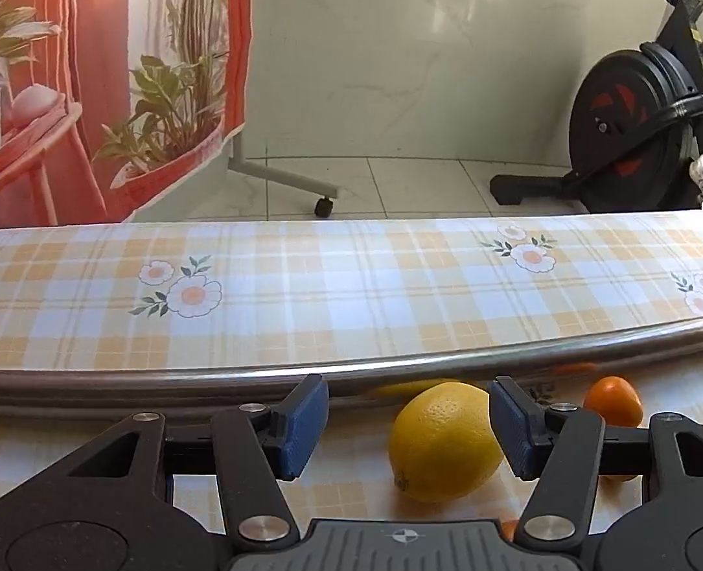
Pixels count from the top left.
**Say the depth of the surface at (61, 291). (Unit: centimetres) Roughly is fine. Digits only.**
31

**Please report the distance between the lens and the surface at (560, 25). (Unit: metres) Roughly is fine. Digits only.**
1.19

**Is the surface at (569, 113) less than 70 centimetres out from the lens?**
No

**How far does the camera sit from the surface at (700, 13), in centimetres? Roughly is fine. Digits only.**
78

